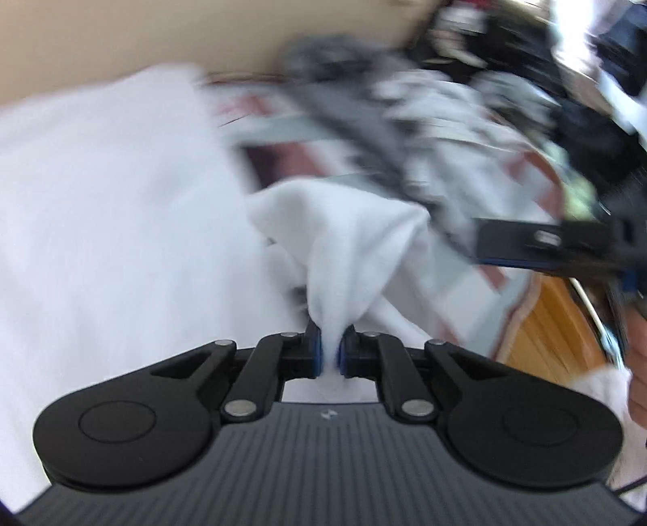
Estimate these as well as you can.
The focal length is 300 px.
How much distance separates the camera from pixel (113, 348)?
Answer: About 19.0 centimeters.
How far does the camera sit from pixel (485, 492)?
Answer: Close to 3.7 centimeters.
Which is closer: pixel (141, 345), pixel (552, 399)?
Answer: It's pixel (552, 399).
How far apart, point to point, are pixel (313, 357) and pixel (493, 370)?
Answer: They're about 5.7 centimeters apart.
Is the camera more than 20 centimeters away from pixel (493, 370)? Reply YES or NO.
Answer: NO
how much behind pixel (542, 425) is pixel (313, 357)
Answer: By about 4.7 centimeters.
